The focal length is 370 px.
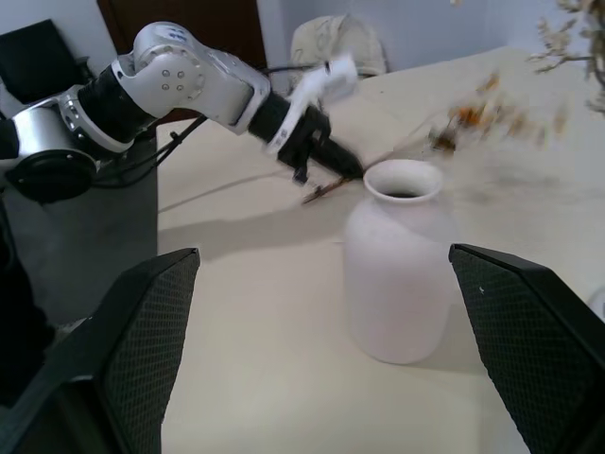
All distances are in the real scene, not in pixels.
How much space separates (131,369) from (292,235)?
1.093ft

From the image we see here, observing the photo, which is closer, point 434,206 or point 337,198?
point 434,206

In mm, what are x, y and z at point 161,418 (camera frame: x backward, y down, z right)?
(-72, 38, -27)

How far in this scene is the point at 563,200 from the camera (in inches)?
15.22

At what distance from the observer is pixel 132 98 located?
30.1 centimetres

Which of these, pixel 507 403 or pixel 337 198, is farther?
pixel 337 198

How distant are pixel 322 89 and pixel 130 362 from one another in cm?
32.4

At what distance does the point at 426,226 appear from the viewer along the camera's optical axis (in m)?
0.21

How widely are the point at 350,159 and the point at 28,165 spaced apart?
0.931 ft

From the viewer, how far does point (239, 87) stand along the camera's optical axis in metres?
0.32

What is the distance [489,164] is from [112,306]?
47.6cm

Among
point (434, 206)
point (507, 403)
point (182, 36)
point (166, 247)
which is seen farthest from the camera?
point (166, 247)

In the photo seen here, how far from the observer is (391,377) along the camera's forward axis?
26.4 cm

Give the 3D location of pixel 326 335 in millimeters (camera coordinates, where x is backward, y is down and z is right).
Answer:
(-298, 87, 23)

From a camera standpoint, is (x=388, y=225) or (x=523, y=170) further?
(x=523, y=170)

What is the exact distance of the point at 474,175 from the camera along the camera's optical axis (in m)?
0.44

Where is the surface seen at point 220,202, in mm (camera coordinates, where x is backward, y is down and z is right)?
(-465, -29, -96)

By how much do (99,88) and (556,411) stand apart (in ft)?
1.15

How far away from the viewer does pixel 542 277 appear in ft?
0.24

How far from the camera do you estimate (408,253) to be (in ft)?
0.72

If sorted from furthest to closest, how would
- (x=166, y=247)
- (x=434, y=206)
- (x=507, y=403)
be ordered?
(x=166, y=247) → (x=434, y=206) → (x=507, y=403)

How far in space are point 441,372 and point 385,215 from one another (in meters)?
0.13

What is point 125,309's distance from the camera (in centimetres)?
6.5
